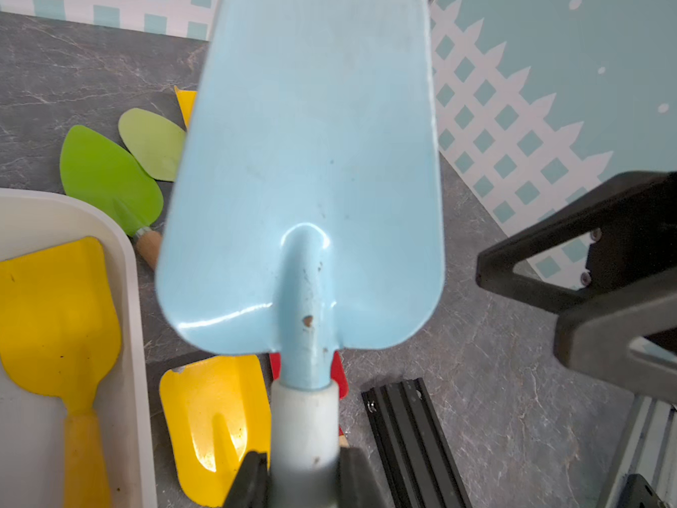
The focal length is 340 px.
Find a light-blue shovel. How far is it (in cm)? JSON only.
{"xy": [302, 171], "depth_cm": 7.8}
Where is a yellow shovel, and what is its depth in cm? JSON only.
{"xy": [55, 313], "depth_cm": 21.6}
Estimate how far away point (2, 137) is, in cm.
27.9
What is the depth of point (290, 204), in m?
0.079
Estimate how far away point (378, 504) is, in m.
0.074
